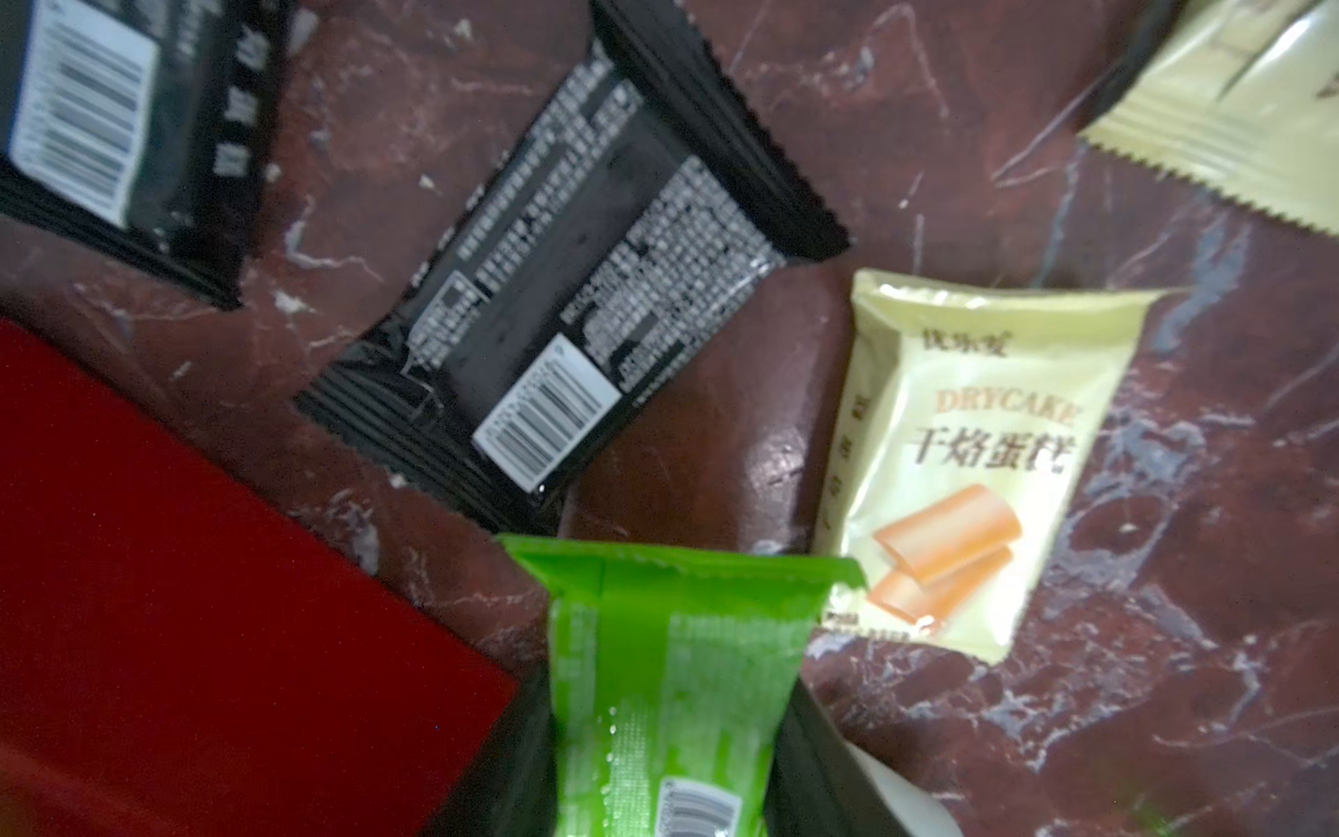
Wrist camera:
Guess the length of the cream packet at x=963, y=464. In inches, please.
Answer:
2.9
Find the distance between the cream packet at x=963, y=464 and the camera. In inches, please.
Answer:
3.5
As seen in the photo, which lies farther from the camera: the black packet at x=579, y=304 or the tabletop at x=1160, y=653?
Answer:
tabletop
